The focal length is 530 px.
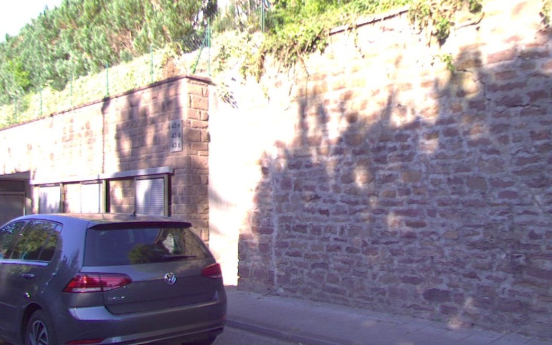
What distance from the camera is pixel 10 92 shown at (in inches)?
819

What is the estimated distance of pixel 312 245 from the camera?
772cm

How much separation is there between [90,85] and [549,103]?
13.2 metres

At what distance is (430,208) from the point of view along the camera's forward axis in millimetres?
6227

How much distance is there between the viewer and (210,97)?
10.8 metres

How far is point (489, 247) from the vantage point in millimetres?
5697

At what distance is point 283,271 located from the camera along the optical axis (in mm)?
8171

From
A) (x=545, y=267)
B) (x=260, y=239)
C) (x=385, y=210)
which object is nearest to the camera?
(x=545, y=267)

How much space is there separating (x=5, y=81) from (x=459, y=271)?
20.2 m

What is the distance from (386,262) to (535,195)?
2.16m

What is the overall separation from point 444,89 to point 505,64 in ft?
2.54

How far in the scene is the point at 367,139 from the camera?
6.94 m

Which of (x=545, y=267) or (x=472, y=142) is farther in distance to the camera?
(x=472, y=142)

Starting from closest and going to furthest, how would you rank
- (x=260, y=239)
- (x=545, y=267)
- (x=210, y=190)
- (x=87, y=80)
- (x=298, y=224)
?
(x=545, y=267) < (x=298, y=224) < (x=260, y=239) < (x=210, y=190) < (x=87, y=80)

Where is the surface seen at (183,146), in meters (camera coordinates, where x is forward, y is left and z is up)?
(10.37, 1.72, 0.48)

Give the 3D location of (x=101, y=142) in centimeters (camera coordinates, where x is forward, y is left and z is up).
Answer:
(1284, 401, 67)

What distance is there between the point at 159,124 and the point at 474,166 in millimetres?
7022

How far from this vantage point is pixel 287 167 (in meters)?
8.05

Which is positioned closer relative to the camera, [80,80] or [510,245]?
[510,245]

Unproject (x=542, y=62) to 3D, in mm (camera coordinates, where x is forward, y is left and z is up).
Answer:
(5302, -2780, 1115)

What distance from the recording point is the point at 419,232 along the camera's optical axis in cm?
639

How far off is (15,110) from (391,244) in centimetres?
1676
